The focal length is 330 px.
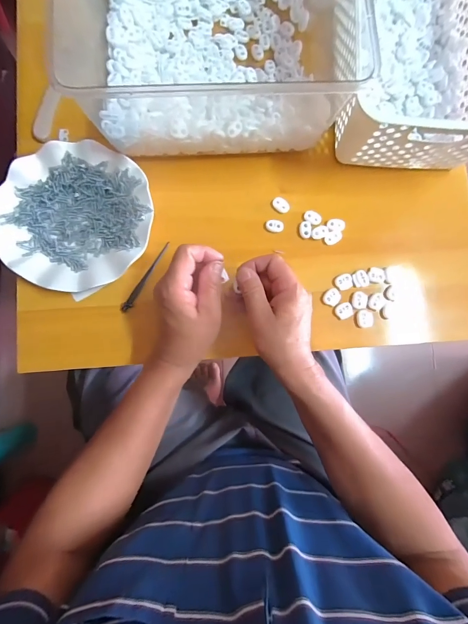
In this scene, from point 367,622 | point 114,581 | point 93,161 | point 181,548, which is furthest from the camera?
point 93,161

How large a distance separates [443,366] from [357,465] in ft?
2.500

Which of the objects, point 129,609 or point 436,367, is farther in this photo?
point 436,367

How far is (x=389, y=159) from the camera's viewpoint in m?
0.419

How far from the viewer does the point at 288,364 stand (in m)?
0.340

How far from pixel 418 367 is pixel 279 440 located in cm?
66.8

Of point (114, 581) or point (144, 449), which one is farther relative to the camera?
point (144, 449)

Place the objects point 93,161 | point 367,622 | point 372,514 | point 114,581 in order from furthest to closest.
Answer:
point 93,161 > point 372,514 > point 114,581 > point 367,622

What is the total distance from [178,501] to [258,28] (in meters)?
0.609

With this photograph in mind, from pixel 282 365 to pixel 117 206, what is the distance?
0.278 m

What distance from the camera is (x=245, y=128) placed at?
38.8 cm

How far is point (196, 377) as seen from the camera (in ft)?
2.874

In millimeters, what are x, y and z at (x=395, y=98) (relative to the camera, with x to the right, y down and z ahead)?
(219, -289, 448)

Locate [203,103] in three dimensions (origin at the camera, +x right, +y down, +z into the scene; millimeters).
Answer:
(-38, -262, 416)

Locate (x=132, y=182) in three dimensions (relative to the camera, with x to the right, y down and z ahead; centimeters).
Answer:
(-12.5, -16.0, 40.9)

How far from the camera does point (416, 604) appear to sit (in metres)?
0.221

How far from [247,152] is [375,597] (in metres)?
0.453

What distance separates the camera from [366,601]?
224mm

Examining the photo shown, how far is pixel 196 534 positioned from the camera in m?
0.293

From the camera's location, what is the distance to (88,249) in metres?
0.416

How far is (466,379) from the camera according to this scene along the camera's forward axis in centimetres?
90.1
